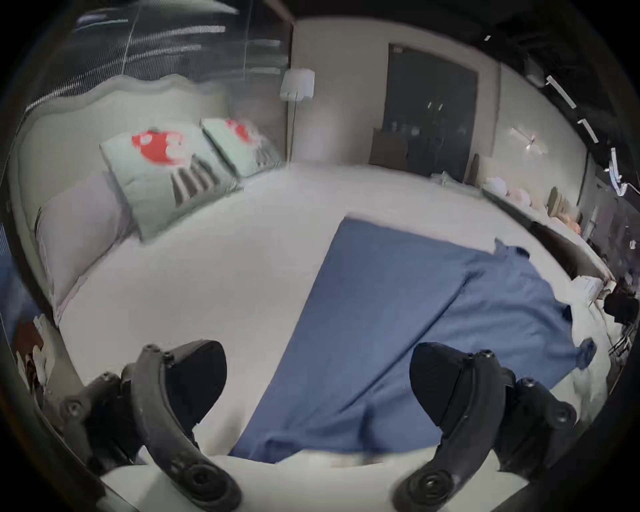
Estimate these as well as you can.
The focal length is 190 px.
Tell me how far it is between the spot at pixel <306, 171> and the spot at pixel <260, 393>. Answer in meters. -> about 0.991 meters
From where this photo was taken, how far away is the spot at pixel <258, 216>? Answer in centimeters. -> about 45.5 centimeters
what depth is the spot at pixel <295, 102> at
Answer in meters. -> about 2.048 meters
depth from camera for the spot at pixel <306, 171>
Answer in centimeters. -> about 94.8 centimeters
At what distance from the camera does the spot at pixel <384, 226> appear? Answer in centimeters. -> about 43.7 centimeters
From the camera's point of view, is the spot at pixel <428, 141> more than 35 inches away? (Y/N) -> Y
